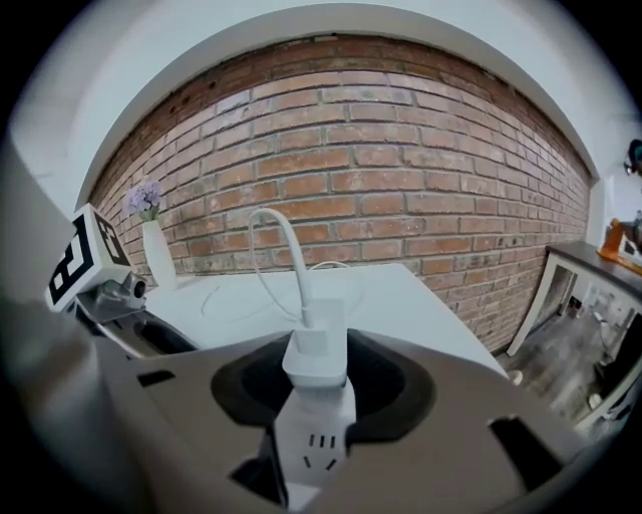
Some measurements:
does the charger at 315,347 exceed 10 centimetres in distance from the camera
[a] No
[b] Yes
a
Give me the depth of the brick wall at 401,171.
[a] 32.3 centimetres
[b] 15.6 centimetres
a
Which is farther out, pixel 278,160 or pixel 350,324?
[a] pixel 350,324
[b] pixel 278,160
b
Which has the lower depth value, pixel 350,275 or pixel 229,251?
[a] pixel 350,275
[b] pixel 229,251
a
